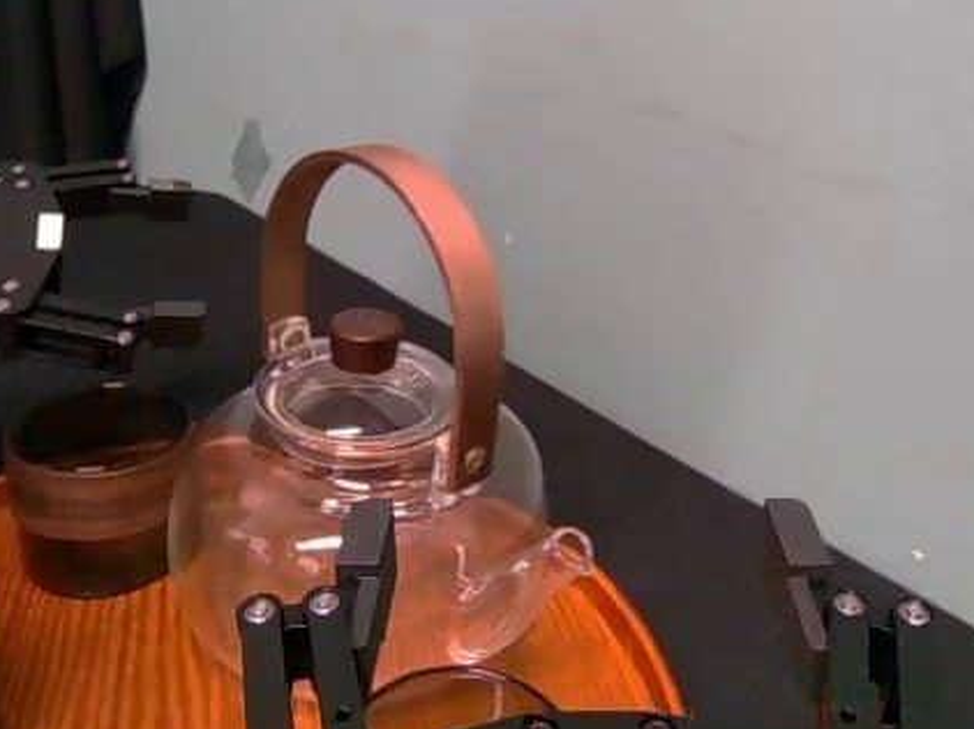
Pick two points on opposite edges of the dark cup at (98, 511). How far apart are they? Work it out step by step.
Real size ≈ 8.5 cm
Endpoints: (98, 388), (98, 596)
Apparent size = 596 - 388 = 208 px
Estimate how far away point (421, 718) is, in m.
0.252
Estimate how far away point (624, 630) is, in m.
0.349
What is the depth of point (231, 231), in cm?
77.3
